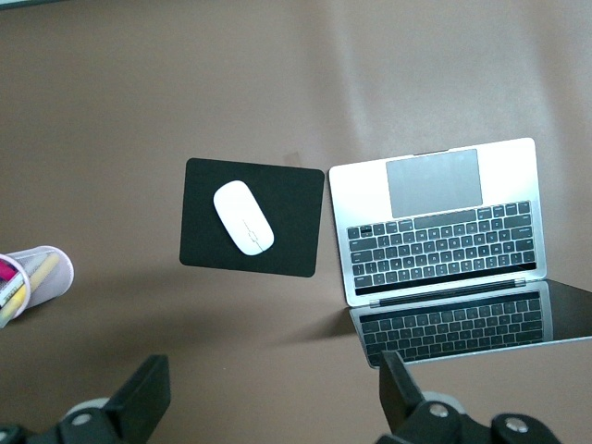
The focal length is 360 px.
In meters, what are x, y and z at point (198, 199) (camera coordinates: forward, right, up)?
(0.528, -0.148, 0.039)

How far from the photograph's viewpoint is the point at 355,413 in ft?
1.803

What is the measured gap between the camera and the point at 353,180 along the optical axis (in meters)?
0.520

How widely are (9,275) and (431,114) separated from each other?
23.70 inches

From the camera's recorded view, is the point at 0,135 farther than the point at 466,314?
Yes

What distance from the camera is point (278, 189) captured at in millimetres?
527

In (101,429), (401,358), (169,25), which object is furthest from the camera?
(169,25)

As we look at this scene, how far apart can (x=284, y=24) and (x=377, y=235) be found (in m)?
0.333

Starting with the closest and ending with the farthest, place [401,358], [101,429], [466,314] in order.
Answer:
[101,429], [401,358], [466,314]

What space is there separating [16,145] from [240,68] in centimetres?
35.1

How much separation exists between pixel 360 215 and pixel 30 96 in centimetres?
51.5

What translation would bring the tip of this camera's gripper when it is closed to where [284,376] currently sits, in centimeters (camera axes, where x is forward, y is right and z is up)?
(38.2, -1.2, -16.8)

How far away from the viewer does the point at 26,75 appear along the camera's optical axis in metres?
0.520

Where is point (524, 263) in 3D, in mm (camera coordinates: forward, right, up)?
(528, 336, -55)

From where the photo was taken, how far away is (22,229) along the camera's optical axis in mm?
535

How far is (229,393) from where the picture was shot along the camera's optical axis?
549 mm

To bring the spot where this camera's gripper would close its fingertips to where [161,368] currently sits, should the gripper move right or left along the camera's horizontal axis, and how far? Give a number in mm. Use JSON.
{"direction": "left", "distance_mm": 44}

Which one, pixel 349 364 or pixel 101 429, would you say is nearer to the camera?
pixel 101 429

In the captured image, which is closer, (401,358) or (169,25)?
(401,358)

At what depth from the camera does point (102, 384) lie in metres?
0.549

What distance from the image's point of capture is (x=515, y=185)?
0.520 m

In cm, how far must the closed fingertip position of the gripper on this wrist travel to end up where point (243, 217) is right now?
36.0

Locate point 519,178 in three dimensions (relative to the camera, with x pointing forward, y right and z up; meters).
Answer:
(0.520, 0.322, 0.069)

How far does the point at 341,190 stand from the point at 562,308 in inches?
12.06

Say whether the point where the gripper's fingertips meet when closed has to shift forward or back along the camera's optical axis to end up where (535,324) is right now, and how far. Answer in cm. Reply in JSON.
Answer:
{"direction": "forward", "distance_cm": 22.0}

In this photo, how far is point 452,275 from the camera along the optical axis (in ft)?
1.735

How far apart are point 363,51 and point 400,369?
492mm
